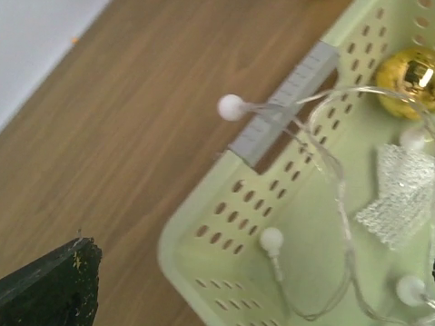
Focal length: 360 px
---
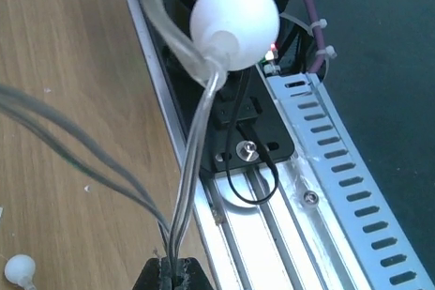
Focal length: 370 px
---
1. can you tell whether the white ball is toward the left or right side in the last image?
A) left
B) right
A)
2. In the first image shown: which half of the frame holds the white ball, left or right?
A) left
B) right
B)
